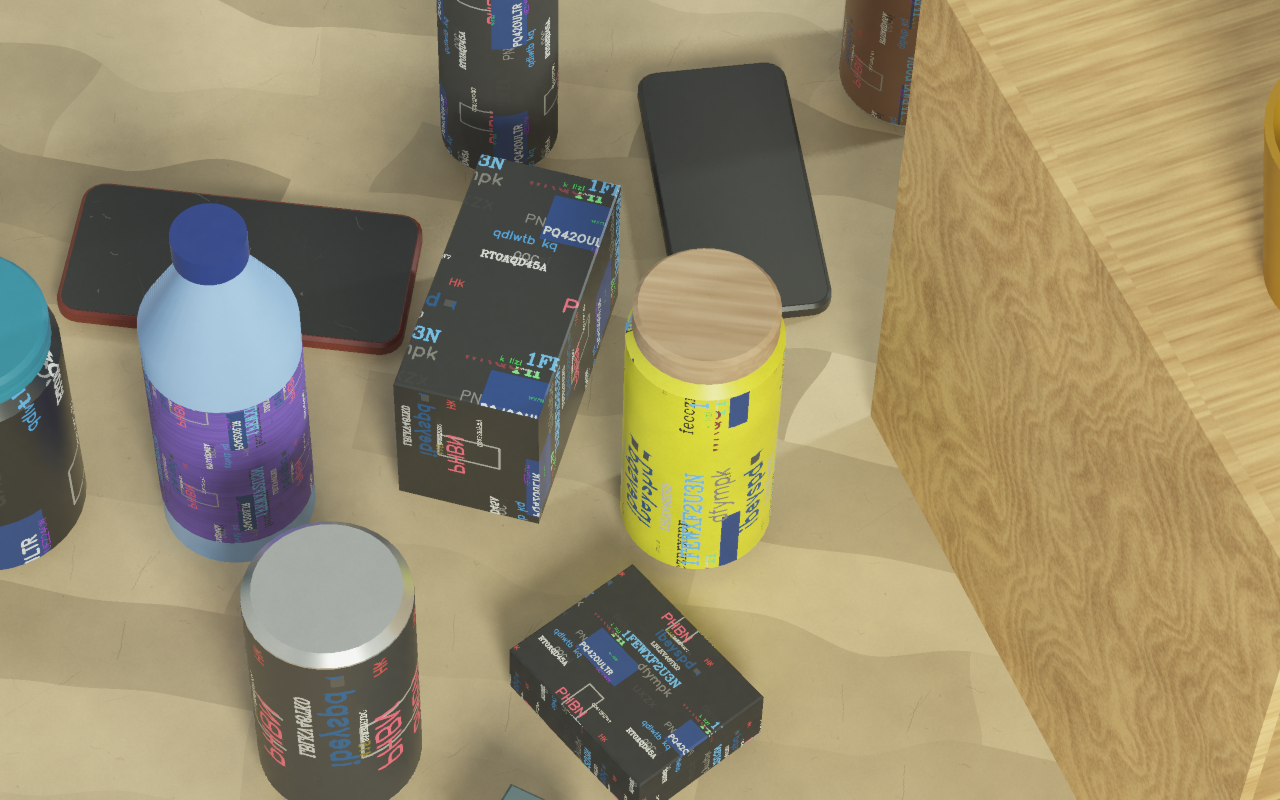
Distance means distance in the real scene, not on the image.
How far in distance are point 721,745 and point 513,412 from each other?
0.16m

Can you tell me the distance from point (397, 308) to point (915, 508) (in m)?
0.24

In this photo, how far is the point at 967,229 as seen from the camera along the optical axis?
144.1 centimetres

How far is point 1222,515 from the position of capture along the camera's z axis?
1.28 m

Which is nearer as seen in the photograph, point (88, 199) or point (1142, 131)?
point (1142, 131)

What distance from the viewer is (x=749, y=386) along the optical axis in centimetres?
148.2

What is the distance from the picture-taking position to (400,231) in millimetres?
1675

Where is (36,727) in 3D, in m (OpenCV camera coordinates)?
(-0.245, 0.133, 1.535)

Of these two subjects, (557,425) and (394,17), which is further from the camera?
(394,17)

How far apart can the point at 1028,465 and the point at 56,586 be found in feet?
1.35

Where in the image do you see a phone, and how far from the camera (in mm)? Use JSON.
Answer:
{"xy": [303, 243], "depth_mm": 1670}

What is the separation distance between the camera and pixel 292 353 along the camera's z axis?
1.50 m

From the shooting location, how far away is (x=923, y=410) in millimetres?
1560

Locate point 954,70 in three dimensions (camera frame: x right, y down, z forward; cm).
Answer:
(11.6, -12.2, 140.1)

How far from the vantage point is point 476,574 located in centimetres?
158.2

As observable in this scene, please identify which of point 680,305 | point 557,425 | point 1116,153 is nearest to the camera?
point 1116,153

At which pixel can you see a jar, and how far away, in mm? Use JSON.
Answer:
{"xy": [701, 408], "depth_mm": 1483}

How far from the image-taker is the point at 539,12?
5.316 ft

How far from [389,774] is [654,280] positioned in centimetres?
22.2
